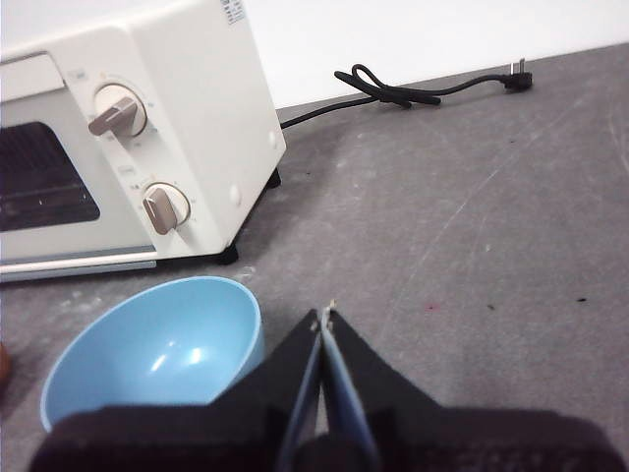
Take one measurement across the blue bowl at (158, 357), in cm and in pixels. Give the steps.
Actual size ≈ 12.3 cm
Edge pixels: (54, 365), (262, 329)
Apparent size = √((262 − 54)² + (365 − 329)²) = 211 px
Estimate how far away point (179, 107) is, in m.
0.317
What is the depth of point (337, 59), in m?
0.734
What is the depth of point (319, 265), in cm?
36.8
